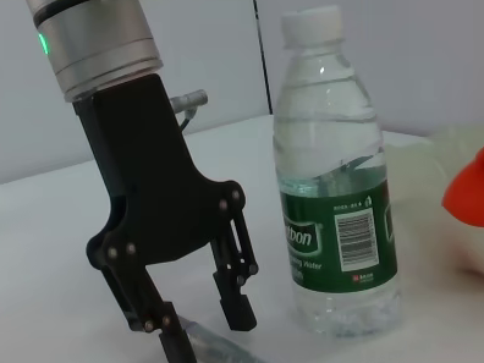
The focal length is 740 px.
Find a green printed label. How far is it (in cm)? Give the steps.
Pixel: (339, 236)
Edge pixels: (289, 245), (392, 234)
Apparent span = sqrt((392 - 289)^2 + (245 - 234)^2) = 104 px
Actual span ≈ 5.5 cm
Depth = focal length * actual span / apparent span = 740 * 5.5 / 104 = 39.1 cm
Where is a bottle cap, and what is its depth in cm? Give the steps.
Pixel: (317, 26)
Edge pixels: (282, 32), (341, 22)
Apparent span = sqrt((341 - 282)^2 + (32 - 22)^2) = 60 px
Actual span ≈ 3.1 cm
Depth = focal length * actual span / apparent span = 740 * 3.1 / 60 = 38.2 cm
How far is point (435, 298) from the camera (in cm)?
43.0
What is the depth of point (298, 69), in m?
0.395
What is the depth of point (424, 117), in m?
0.812
